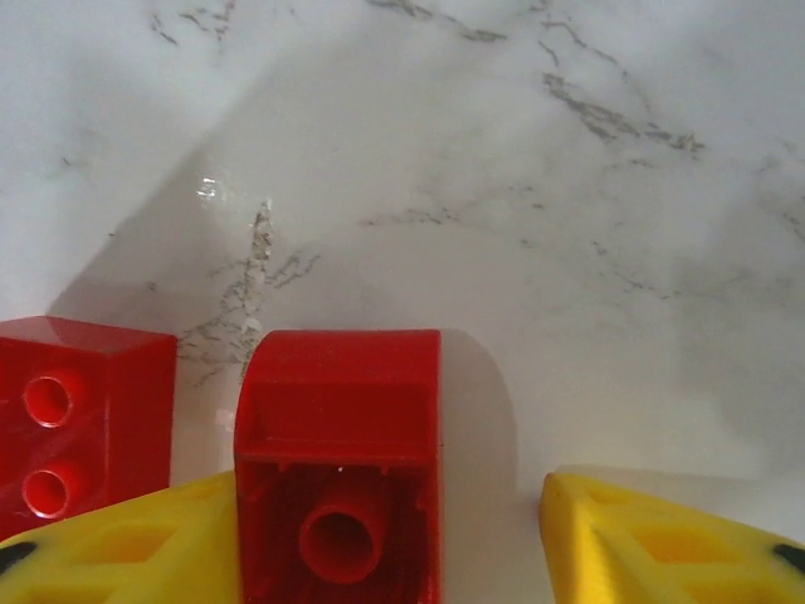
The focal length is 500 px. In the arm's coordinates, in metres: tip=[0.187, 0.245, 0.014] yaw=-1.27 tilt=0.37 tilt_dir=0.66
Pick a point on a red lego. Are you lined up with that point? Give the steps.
Red lego: pixel (341, 417)
Spot straight below the gripper: (405, 497)
Offset right in the image ≈ -0.008 m
Offset up in the image ≈ 0.019 m
Image right, in the arm's axes = (cos(yaw), sin(yaw)) = (cos(-1.27), sin(-1.27)) = (0.296, -0.955)
Image up, in the arm's axes = (-sin(yaw), cos(yaw)) = (0.955, 0.296)
Move = offset right × image right + offset up × image up = -0.008 × (0.296, -0.955) + 0.019 × (0.955, 0.296) = (0.016, 0.013) m
Goal = tip + move = (0.187, 0.245) + (0.016, 0.013) = (0.203, 0.258) m
Length of the move = √(0.016² + 0.013²) = 0.021 m
Lined up (within 0.02 m)? 0.021 ≥ 0.02, so no
